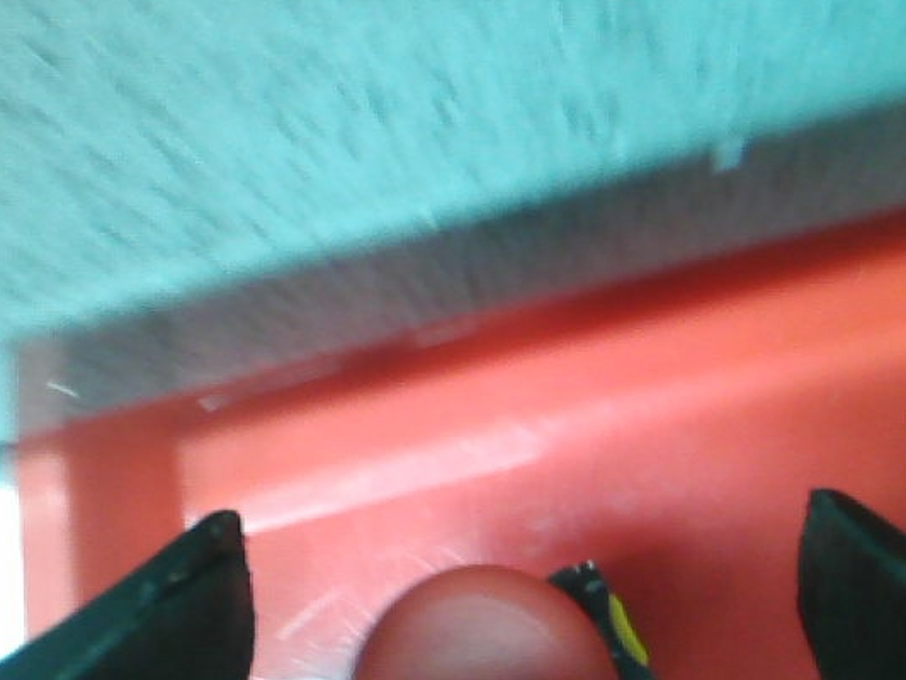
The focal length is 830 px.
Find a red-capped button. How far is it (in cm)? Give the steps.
Location: (471, 662)
Opposite edges: (356, 663), (614, 663)
Size in the image = 614 - 356 = 258 px
True size ≈ 3.3 cm
Depth = focal length * true size / size in the image = 830 * 3.3 / 258 = 10.6 cm
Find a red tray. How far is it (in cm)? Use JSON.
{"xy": [745, 424], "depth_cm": 17.7}
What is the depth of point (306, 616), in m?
0.18
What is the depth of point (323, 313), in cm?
15.8
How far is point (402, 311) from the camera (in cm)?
16.7
